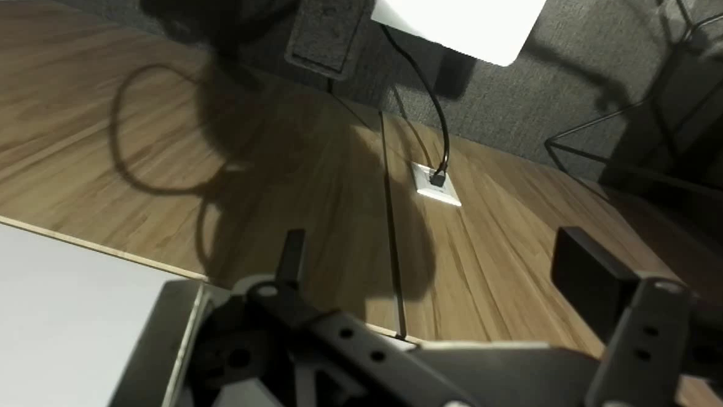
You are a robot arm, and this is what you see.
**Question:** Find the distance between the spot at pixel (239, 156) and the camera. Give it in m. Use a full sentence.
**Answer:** Along the camera's viewing axis, the spot at pixel (239, 156) is 0.682 m out.

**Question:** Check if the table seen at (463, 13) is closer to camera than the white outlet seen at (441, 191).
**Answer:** Yes.

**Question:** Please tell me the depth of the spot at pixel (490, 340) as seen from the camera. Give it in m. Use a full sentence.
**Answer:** The camera is separated from the spot at pixel (490, 340) by 0.474 m.

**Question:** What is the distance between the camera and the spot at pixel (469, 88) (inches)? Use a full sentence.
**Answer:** Along the camera's viewing axis, the spot at pixel (469, 88) is 43.8 in out.

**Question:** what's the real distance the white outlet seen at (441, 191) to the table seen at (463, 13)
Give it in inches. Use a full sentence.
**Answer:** The direct distance between the white outlet seen at (441, 191) and the table seen at (463, 13) works out to 18.5 in.

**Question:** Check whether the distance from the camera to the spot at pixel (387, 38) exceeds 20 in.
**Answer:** Yes.

